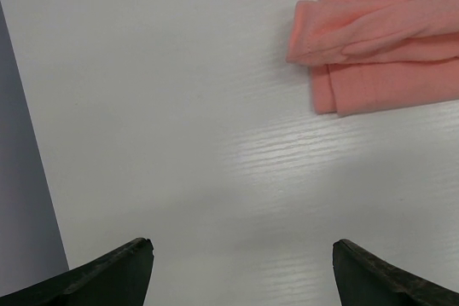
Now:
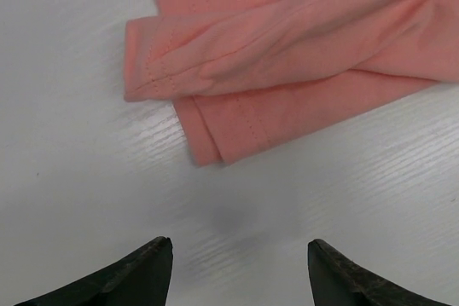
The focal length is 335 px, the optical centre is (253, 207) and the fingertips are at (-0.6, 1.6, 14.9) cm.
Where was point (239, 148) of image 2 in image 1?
[352, 103]
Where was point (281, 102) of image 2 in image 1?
[394, 74]
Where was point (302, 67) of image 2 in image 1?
[419, 51]
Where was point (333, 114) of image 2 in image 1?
[437, 92]
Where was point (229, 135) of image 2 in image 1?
[347, 92]
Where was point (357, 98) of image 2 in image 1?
out of view
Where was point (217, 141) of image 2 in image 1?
[336, 96]
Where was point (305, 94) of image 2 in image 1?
[416, 71]
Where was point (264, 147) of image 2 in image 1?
[371, 107]
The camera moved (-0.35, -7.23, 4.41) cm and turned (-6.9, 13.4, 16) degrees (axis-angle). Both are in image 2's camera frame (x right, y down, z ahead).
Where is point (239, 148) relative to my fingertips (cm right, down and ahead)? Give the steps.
In image 1: (352, 103)
Lens distortion: small
Corrected for the turn = (352, 103) rotated by (6.9, -13.4, -16) degrees = (236, 48)
Parallax in y = 48 − 148 = -100 px
Pixels from centre = 48 − 207 = -159 px
Depth = (focal length × move down − pixels from centre × move ahead) ÷ parallax = (335 × (-7.23) − (-159) × 4.41) ÷ (-100) = (-2422.05 − (-701.19)) ÷ (-100) = -1720.86 ÷ (-100) = 17.2 cm
Right of the camera = (x − centre x) × depth ÷ focal length = (239 − 253) × 17.2 ÷ 335 = -0.7 cm
Down from the camera = (y − centre y) × depth ÷ focal length = (148 − 207) × 17.2 ÷ 335 = -3.0 cm
Offset = (right, down, depth) − fingertips = (-0.7, -3.0, 17.2) − (-0.6, 1.6, 14.9) = (-0.1, -4.6, 2.3) cm
Between the fingers? no
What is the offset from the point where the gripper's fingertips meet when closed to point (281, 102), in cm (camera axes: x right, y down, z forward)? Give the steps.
In image 1: (394, 74)
Lens distortion: small
Corrected for the turn = (394, 74) rotated by (6.9, -13.4, -16) degrees = (268, 10)
Parallax in y = 10 − 102 = -92 px
Pixels from centre = 10 − 207 = -197 px
Depth = (focal length × move down − pixels from centre × move ahead) ÷ parallax = (335 × (-7.23) − (-197) × 4.41) ÷ (-92) = (-2422.05 − (-868.77)) ÷ (-92) = -1553.28 ÷ (-92) = 16.9 cm
Right of the camera = (x − centre x) × depth ÷ focal length = (281 − 253) × 16.9 ÷ 335 = 1.4 cm
Down from the camera = (y − centre y) × depth ÷ focal length = (102 − 207) × 16.9 ÷ 335 = -5.3 cm
Offset = (right, down, depth) − fingertips = (1.4, -5.3, 16.9) − (-0.6, 1.6, 14.9) = (2.0, -6.9, 2.0) cm
Between the fingers? no
